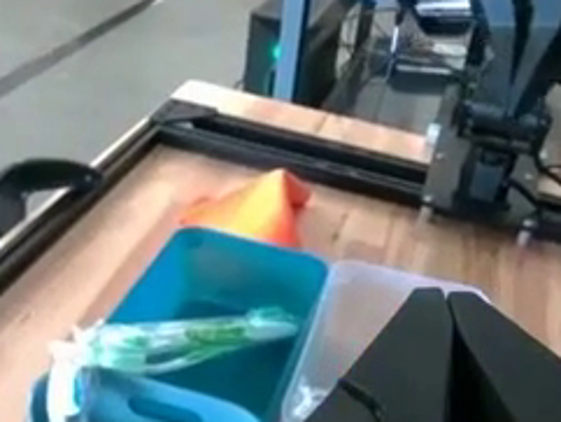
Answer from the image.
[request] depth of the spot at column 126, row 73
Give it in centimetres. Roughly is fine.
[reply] 313 cm
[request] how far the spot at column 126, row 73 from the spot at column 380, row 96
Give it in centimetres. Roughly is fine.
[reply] 103 cm
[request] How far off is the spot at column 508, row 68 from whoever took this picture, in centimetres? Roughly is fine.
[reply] 43 cm
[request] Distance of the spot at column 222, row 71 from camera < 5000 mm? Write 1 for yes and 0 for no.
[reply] 1
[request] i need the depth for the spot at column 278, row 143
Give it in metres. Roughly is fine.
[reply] 0.88 m
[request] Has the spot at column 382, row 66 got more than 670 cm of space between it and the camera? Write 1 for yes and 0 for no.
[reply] 0
